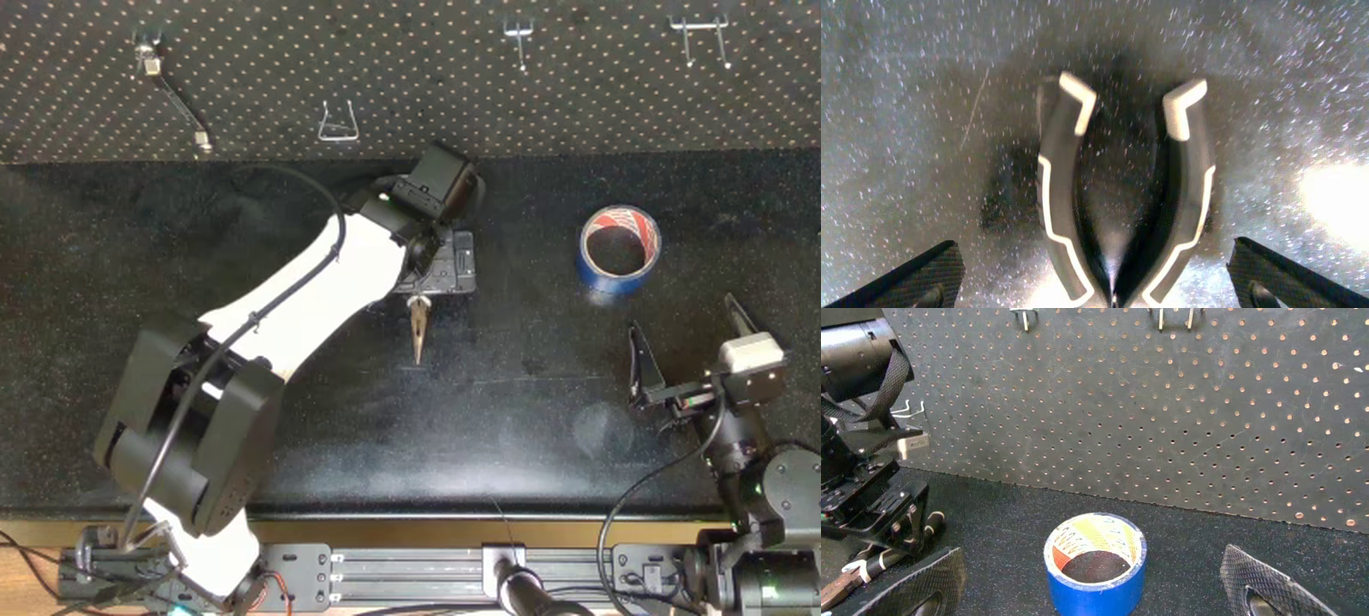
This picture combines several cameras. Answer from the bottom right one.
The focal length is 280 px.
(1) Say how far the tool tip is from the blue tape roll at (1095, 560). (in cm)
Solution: 20.6 cm
